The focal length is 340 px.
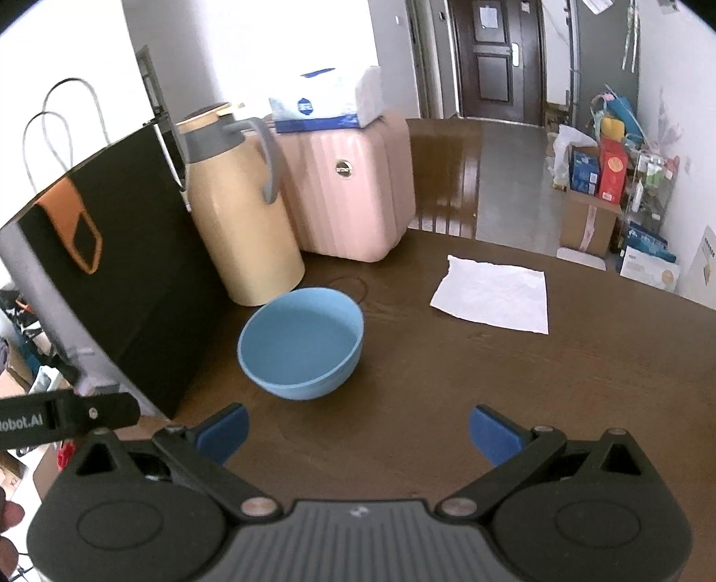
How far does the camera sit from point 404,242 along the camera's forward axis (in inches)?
23.80

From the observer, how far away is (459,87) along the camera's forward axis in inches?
153.45

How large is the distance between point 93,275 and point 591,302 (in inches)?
25.64

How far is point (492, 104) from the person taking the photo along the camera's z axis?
150.99 inches

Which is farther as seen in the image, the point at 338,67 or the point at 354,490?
the point at 338,67

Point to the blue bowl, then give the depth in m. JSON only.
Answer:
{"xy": [303, 344], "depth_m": 0.441}

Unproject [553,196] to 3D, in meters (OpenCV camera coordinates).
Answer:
(1.504, -0.768, 2.264)

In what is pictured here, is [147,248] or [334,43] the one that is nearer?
[147,248]

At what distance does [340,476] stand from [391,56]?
2.980 m

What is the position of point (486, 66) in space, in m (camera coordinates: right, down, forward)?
(1.645, -2.996, 3.531)

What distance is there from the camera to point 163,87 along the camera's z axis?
9.823 ft

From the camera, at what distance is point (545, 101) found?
11.142 ft

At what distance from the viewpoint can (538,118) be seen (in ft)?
11.906

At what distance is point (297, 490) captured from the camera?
306mm

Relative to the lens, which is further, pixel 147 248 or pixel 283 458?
pixel 147 248

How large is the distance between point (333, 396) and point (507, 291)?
11.51 inches

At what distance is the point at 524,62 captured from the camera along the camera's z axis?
3.229m

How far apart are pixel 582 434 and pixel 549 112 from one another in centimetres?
455.4
